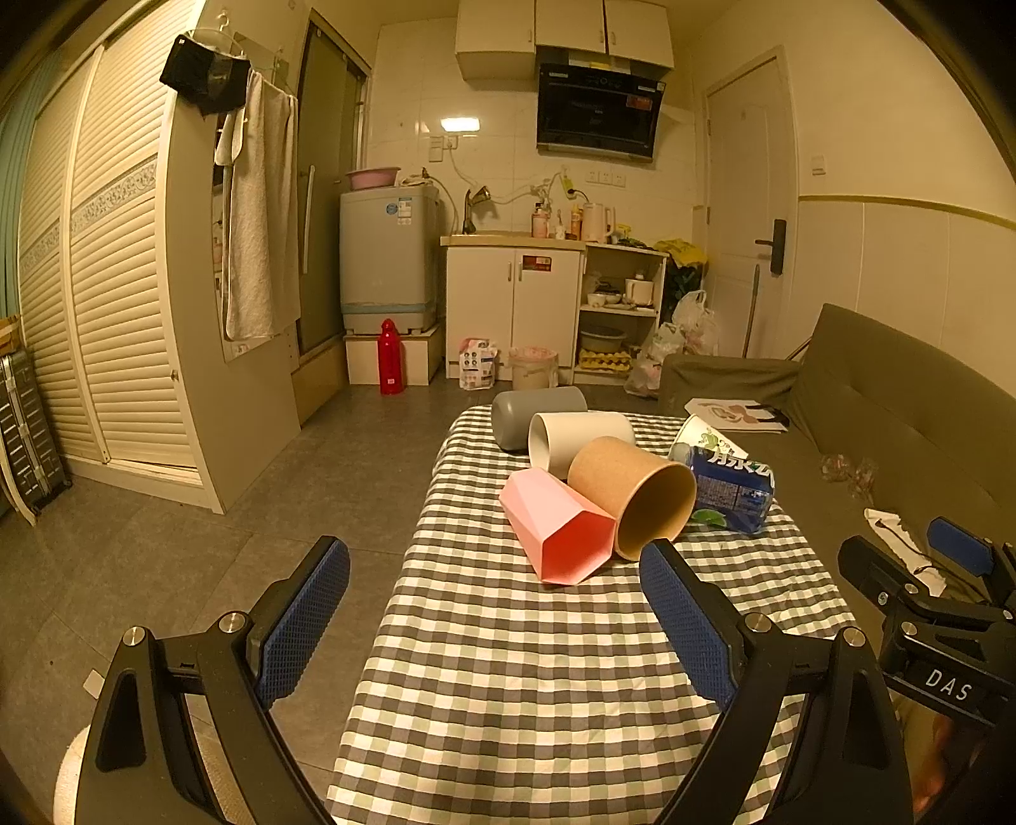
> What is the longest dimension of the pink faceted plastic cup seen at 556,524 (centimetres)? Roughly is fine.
Around 10 centimetres long.
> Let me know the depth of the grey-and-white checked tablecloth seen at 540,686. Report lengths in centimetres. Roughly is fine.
Approximately 20 centimetres.
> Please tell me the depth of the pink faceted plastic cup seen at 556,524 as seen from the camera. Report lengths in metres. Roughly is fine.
Maybe 0.26 metres.
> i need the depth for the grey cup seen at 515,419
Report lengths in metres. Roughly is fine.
Close to 0.43 metres.
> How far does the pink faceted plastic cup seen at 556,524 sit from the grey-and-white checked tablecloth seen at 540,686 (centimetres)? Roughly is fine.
About 11 centimetres, straight-line.
